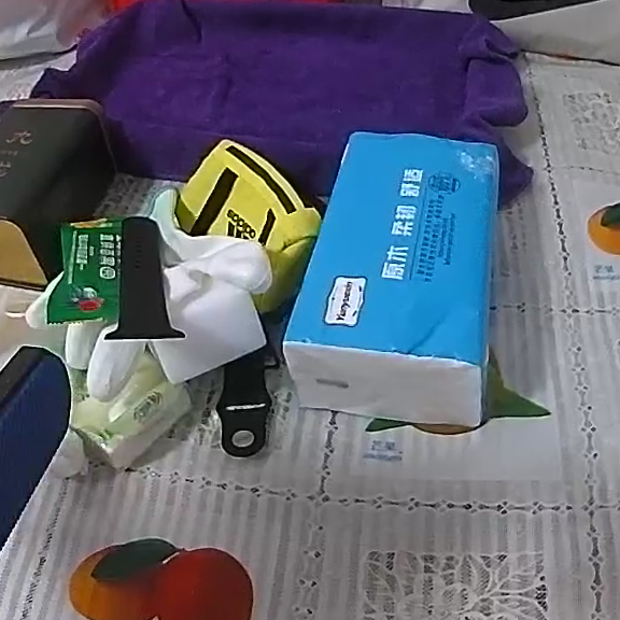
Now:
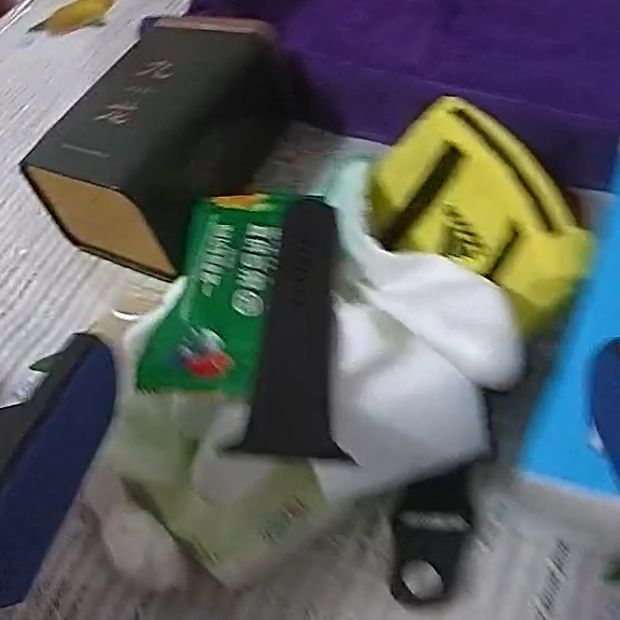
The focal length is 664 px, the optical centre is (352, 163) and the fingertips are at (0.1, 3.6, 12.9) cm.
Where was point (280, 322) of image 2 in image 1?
[129, 278]
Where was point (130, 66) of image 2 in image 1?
[0, 136]
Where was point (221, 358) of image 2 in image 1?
[97, 300]
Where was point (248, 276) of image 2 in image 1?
[104, 259]
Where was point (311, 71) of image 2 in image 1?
[127, 134]
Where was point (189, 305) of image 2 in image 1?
[72, 276]
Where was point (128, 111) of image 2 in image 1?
[5, 167]
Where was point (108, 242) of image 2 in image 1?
out of view
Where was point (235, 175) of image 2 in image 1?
[82, 211]
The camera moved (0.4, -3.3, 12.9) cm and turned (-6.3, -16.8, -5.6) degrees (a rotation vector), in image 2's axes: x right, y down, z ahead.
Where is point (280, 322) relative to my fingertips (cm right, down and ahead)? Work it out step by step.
Match in image 1: (129, 278)
Lens distortion: large, but it has little effect on this depth
Corrected for the turn = (129, 278) rotated by (6.3, 16.8, 5.6) degrees = (327, 188)
Disparity in y = 188 − 322 = -134 px
Pixels from centre = 188 − 163 = 25 px
Depth = (focal length × move down − pixels from centre × move ahead) / disparity = (664 × (-3.3) − 25 × 12.9) / (-134) = (-2191.2 − 322.5) / (-134) = -2513.7 / (-134) = 18.8 cm
Right of the camera = (x − centre x) × depth / focal length = (280 − 352) × 18.8 / 664 = -2.0 cm
Down from the camera = (y − centre y) × depth / focal length = (322 − 163) × 18.8 / 664 = 4.5 cm
Offset = (right, down, depth) − fingertips = (-2.0, 4.5, 18.8) − (0.1, 3.6, 12.9) = (-2.1, 0.9, 5.9) cm
Between the fingers? no
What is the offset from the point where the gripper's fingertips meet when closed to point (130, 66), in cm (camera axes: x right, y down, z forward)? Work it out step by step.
Match in image 1: (0, 136)
Lens distortion: too large to triangulate
Depth ≈ 31.2 cm
Right of the camera ≈ -10.9 cm
Down from the camera ≈ -4.8 cm
Offset = (right, down, depth) − fingertips = (-10.9, -4.8, 31.2) − (0.1, 3.6, 12.9) = (-11.0, -8.4, 18.3) cm
Between the fingers? no
